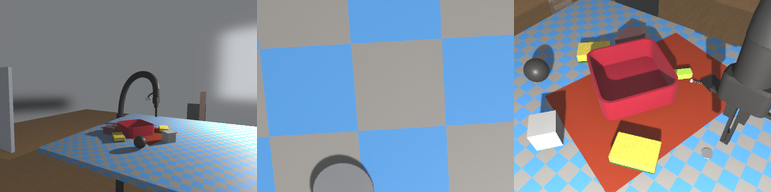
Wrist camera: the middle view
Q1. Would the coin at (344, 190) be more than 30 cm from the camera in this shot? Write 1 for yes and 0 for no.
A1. 0

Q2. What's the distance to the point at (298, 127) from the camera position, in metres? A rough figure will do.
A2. Roughly 0.21 m

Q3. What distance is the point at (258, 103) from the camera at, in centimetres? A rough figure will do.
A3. Roughly 21 cm

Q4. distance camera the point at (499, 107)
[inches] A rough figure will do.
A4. Roughly 8 in

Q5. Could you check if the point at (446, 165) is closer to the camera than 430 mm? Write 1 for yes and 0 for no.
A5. 1

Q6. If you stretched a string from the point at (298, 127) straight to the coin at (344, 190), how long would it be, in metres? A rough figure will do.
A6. Roughly 0.03 m

